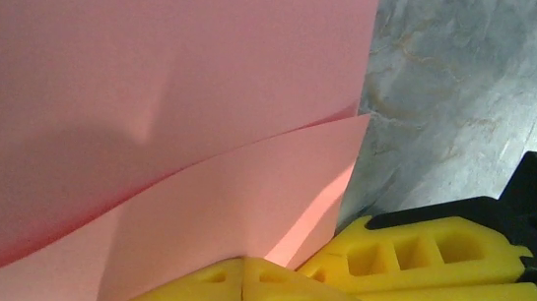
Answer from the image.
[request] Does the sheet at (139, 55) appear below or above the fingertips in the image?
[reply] The sheet at (139, 55) appears above the fingertips in the image.
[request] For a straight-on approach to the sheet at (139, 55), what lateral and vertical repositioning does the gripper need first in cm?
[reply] Translate 1.5cm to the left and 5.8cm up.
